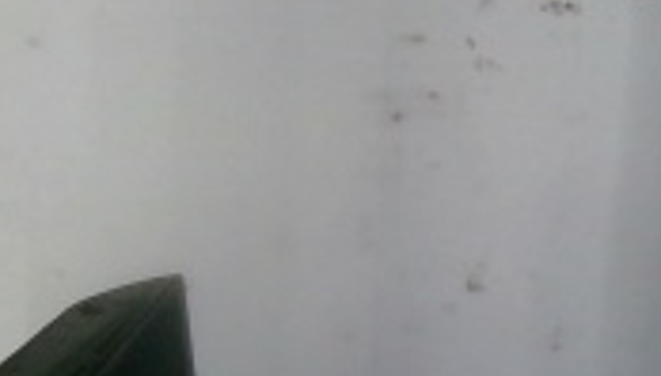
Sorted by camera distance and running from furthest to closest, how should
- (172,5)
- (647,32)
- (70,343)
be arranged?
1. (172,5)
2. (647,32)
3. (70,343)

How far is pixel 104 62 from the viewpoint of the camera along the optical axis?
366mm

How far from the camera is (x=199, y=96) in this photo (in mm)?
358

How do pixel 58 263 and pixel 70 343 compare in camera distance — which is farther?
pixel 58 263

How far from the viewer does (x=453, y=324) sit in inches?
13.41

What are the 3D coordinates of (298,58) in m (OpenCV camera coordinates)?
(-0.012, -0.052, 0.348)

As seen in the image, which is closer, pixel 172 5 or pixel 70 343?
pixel 70 343

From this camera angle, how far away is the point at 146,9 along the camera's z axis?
361 millimetres

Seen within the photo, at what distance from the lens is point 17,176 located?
377 mm

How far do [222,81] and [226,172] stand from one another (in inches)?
1.48

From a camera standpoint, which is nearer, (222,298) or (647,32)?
(647,32)

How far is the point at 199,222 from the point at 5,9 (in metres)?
0.119

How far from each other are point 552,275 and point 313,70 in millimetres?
130

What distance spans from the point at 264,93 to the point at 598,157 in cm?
14.0

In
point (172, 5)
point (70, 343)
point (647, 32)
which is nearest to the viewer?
point (70, 343)

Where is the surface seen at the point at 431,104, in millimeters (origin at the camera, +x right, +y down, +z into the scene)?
(42, -34, 338)

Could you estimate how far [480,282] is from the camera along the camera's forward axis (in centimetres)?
33.7

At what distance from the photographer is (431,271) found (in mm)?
341

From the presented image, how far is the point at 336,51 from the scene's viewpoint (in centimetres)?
34.5

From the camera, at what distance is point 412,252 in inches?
13.49

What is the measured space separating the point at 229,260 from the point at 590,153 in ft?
0.518

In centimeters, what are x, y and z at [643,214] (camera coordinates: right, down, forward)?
(12.8, 1.0, 32.2)
